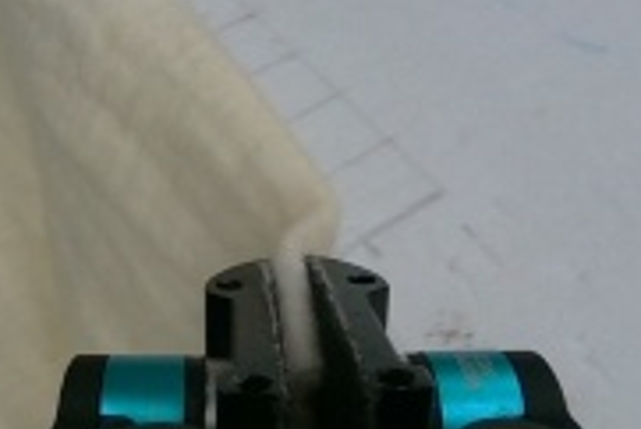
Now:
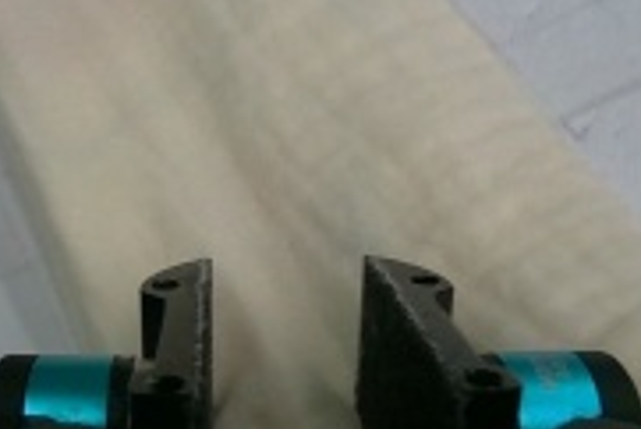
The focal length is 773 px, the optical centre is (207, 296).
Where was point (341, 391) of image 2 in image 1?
out of view
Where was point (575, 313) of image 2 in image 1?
out of view
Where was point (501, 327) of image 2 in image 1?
out of view
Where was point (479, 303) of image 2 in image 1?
out of view
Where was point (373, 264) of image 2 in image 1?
on the gripper
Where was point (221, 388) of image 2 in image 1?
out of view
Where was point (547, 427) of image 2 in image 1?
on the gripper
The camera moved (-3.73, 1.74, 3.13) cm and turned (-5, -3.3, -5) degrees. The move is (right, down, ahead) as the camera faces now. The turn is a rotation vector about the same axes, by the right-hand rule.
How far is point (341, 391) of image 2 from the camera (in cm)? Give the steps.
Same point in image 1: out of view, so can't triangulate
Depth ≈ 10.1 cm
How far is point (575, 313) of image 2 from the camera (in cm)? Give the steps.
Same point in image 1: out of view, so can't triangulate
Depth ≈ 10.2 cm
